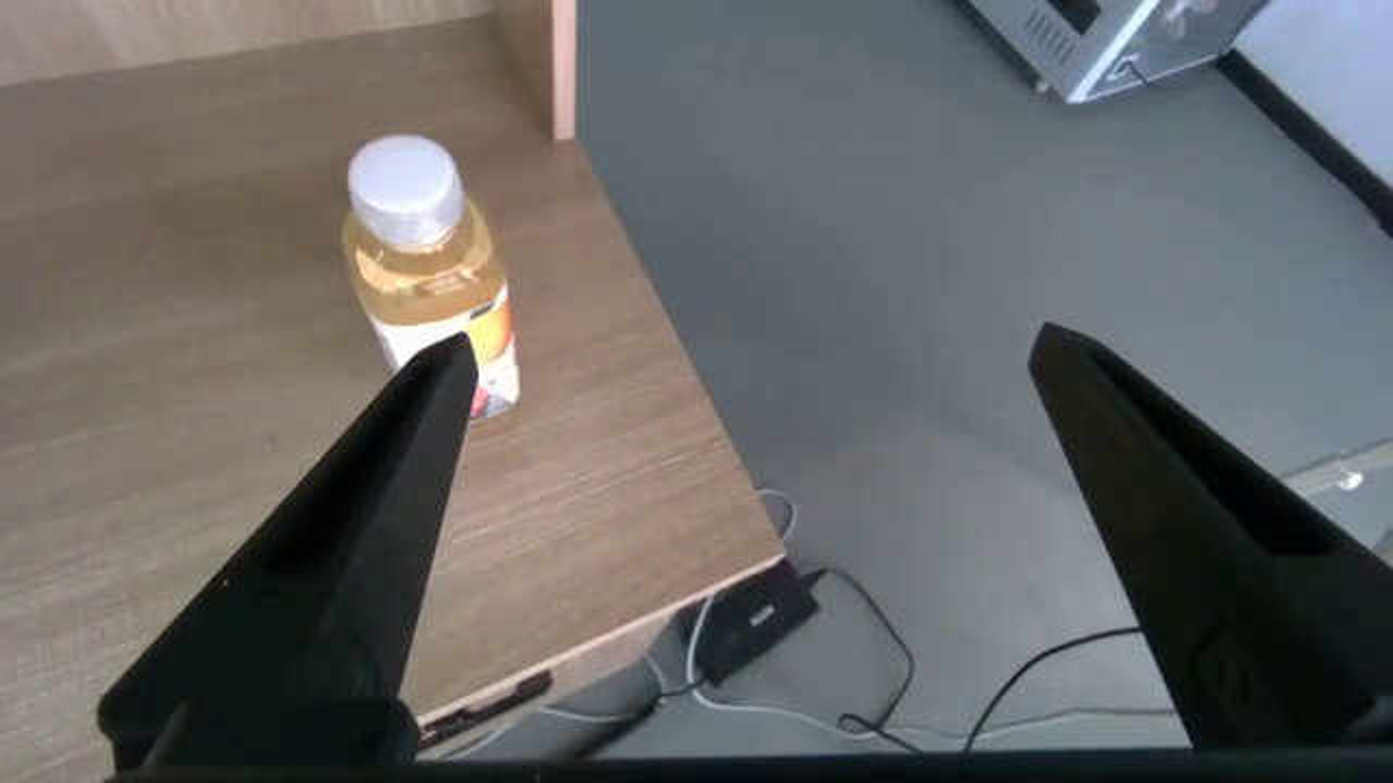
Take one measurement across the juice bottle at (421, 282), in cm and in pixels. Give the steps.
Physical size ≈ 5.9 cm
Opposite edges: (362, 305), (497, 254)
Apparent size = √((497 − 362)² + (305 − 254)²) = 144 px
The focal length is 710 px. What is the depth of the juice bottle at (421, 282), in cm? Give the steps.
Distance from the camera = focal length × physical size ÷ apparent size = 710 × 5.9 ÷ 144 = 29.1 cm
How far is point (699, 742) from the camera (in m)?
1.06
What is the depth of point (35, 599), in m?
0.34
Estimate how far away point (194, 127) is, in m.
0.49
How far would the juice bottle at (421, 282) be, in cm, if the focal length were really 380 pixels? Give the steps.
Distance from the camera = focal length × physical size ÷ apparent size = 380 × 5.9 ÷ 144 = 15.6 cm
